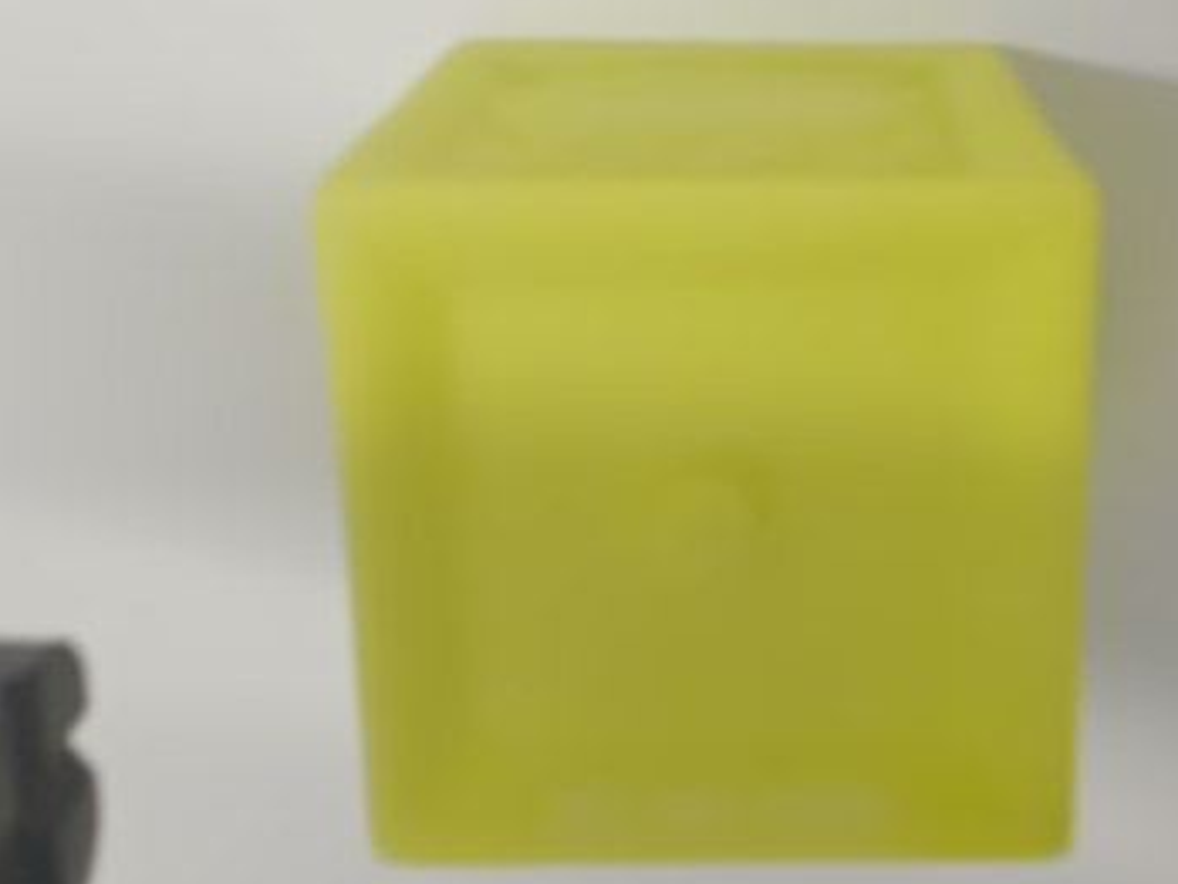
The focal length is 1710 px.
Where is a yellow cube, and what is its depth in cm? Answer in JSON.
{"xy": [717, 328], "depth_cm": 12.4}
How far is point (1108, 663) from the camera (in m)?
0.186
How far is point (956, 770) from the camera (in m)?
0.132
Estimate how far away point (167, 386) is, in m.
0.177
